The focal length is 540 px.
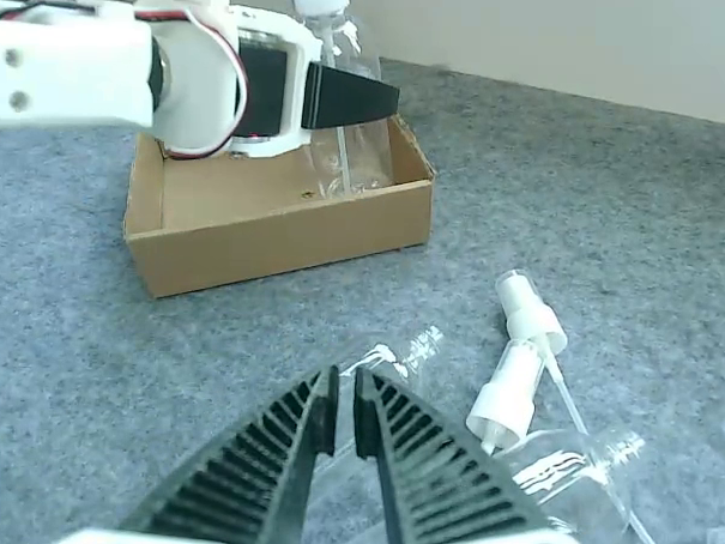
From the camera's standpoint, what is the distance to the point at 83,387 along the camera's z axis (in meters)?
0.248

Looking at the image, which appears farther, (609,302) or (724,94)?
(724,94)

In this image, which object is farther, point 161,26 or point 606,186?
point 606,186

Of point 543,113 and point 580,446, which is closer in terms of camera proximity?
point 580,446

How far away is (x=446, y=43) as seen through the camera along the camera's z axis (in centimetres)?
45.9

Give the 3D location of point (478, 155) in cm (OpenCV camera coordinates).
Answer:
(8.0, -8.1, 37.1)

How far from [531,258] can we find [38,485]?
24.9 centimetres

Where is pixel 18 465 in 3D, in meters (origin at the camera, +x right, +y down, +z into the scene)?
(-0.139, 0.078, 0.222)

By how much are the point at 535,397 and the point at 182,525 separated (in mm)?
177

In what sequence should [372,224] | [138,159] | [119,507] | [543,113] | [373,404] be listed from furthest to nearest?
[543,113] → [138,159] → [372,224] → [119,507] → [373,404]

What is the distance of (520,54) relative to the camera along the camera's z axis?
0.430 m

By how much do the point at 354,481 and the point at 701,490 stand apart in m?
0.127

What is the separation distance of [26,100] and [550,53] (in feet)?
1.249

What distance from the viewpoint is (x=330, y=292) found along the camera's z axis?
282 millimetres

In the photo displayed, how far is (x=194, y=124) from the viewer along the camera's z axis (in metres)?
0.183

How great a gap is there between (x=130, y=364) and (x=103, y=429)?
34 mm

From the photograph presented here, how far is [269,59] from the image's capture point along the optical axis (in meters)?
0.190

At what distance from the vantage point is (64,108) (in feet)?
0.487

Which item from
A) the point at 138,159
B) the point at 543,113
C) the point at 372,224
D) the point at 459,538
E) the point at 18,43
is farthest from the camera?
the point at 543,113

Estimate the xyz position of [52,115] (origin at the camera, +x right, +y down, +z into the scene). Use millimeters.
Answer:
(-83, -42, 147)

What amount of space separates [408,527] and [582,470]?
0.123 meters

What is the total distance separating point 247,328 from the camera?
26.8 cm

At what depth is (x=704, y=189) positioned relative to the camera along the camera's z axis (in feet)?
1.067
